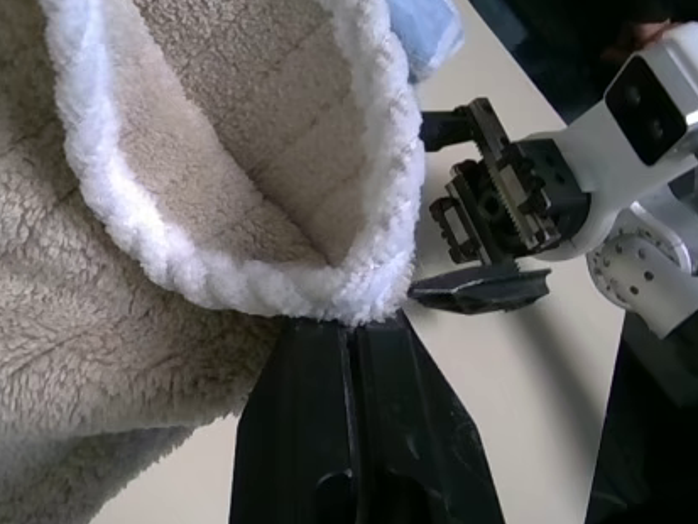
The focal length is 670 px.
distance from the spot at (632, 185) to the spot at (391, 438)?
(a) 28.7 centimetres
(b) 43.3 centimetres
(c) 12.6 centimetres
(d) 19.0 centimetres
(a) 28.7 centimetres
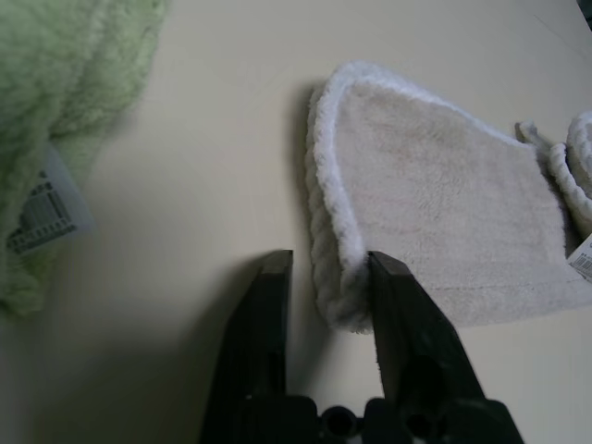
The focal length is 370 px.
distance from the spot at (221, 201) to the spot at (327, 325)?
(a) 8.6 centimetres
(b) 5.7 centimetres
(b) 5.7 centimetres
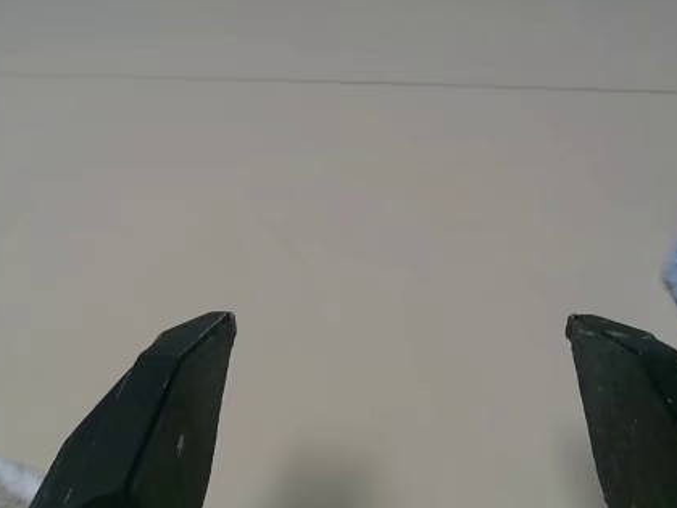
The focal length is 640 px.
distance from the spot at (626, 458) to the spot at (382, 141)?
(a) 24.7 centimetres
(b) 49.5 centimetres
(a) 24.7 centimetres
